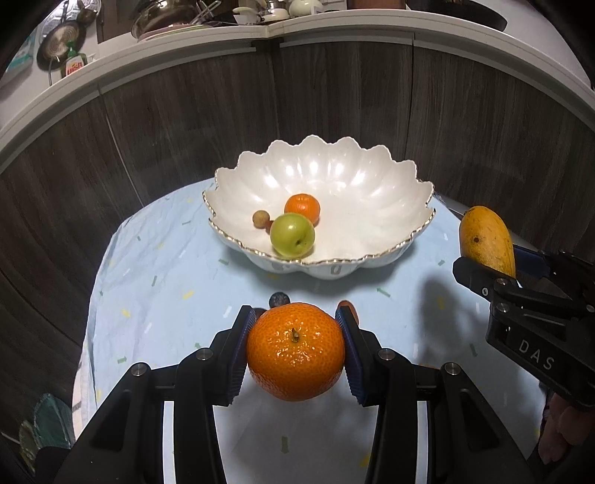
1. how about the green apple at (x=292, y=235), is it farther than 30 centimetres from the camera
nope
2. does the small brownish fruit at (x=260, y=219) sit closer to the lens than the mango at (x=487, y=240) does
nope
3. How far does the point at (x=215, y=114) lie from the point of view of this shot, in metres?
approximately 0.452 metres
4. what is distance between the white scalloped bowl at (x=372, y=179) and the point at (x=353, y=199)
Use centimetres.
approximately 4.9 centimetres
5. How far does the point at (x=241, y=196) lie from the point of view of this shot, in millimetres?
approximately 316 millimetres
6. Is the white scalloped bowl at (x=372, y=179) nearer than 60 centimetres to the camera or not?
yep
